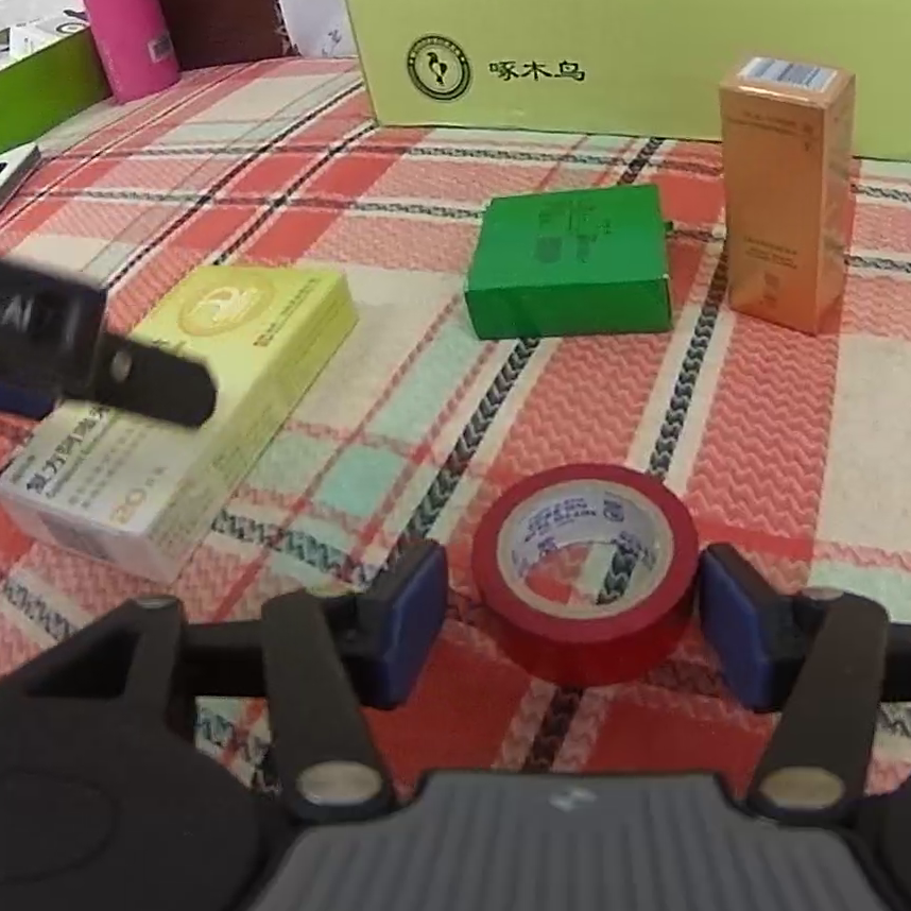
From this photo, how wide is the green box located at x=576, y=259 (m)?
Roughly 0.058 m.
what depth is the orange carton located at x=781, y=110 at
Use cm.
That's 18.3 cm.
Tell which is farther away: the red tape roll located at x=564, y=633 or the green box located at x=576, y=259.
The green box, it's more distant.
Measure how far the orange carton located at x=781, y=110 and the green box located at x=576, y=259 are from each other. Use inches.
Straight line: 3.1 in.
